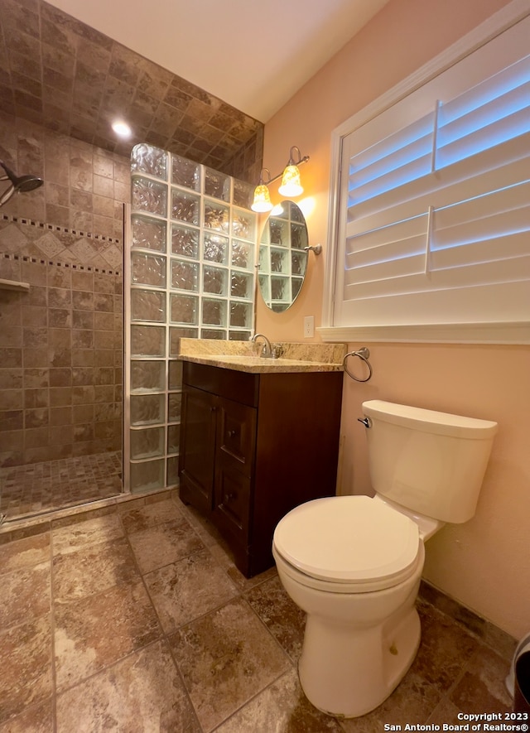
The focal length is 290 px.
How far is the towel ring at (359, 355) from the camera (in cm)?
126.4
